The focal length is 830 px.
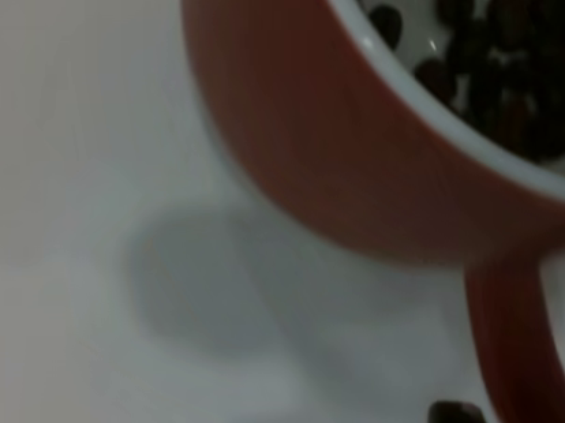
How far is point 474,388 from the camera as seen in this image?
177 millimetres

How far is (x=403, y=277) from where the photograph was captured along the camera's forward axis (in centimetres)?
17.5

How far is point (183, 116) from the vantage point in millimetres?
167

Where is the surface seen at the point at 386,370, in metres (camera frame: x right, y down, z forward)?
(0.022, 0.034, 0.173)

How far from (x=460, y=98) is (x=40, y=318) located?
9.6 centimetres

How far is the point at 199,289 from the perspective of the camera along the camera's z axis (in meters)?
0.167

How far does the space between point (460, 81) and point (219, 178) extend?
55mm

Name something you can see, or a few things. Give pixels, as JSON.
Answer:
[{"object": "red cup", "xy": [341, 131]}]

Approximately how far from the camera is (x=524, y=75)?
0.178 m

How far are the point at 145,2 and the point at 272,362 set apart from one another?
76 mm

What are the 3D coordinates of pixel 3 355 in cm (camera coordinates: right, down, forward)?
(-5.3, 2.7, 16.1)

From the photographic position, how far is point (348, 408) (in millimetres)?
172

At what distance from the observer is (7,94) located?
16.2cm

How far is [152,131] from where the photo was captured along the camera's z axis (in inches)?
6.55

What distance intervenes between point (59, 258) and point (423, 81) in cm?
8.2
